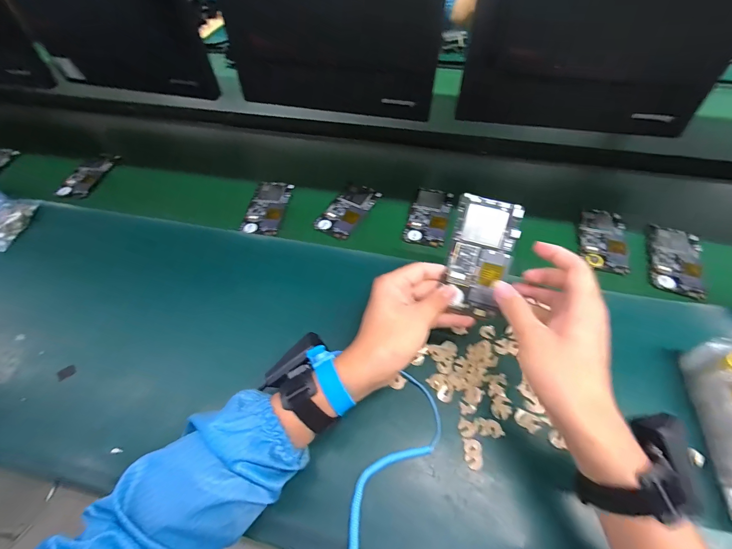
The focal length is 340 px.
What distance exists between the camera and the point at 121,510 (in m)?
0.278

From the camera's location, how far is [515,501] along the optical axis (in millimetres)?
344

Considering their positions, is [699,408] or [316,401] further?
[699,408]

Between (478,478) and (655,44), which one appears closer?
(478,478)

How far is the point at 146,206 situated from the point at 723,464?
1.028 metres

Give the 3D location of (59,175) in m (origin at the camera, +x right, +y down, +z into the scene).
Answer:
(-0.644, -0.208, 0.712)

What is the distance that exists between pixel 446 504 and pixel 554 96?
2.007 ft

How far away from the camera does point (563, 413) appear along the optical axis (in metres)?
0.266

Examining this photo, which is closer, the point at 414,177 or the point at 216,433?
the point at 216,433

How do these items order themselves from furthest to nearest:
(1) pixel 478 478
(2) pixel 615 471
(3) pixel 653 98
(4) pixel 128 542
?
(3) pixel 653 98
(1) pixel 478 478
(4) pixel 128 542
(2) pixel 615 471

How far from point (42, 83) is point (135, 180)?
1.026 ft

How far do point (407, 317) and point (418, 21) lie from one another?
47.9 cm

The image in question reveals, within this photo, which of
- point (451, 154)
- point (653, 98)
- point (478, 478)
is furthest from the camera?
point (451, 154)

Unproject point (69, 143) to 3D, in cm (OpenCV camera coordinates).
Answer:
(-78.2, -34.5, 89.5)

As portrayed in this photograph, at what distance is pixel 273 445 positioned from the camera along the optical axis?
30.4 centimetres

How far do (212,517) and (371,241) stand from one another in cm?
37.4

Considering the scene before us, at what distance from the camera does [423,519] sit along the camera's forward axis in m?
0.337

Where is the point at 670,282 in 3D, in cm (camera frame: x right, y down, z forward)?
(42.6, 1.1, 47.5)

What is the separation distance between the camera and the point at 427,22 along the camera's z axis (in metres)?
0.524

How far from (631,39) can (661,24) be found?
0.034 metres

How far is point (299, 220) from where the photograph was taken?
56.9 centimetres

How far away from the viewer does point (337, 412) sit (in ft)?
1.100

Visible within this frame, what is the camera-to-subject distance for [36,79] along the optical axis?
2.390 feet
